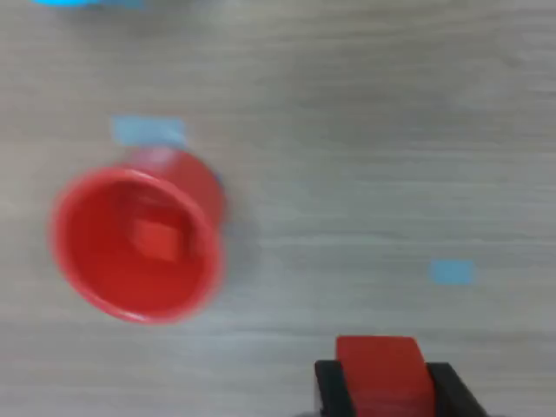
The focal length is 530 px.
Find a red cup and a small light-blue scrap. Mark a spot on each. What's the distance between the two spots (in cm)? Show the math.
Red cup: at (135, 234), depth ≈ 35.8 cm
Small light-blue scrap: at (445, 271), depth ≈ 37.0 cm
Difference in the image plane ≈ 21.3 cm
Depth difference = 37.0 - 35.8 = 1.2 cm
Total distance = √(difference in the image plane² + depth difference²) = √(21.3² + 1.2²) = 21.3 cm
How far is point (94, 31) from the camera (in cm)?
32.3
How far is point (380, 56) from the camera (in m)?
0.32
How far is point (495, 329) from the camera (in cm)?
38.5
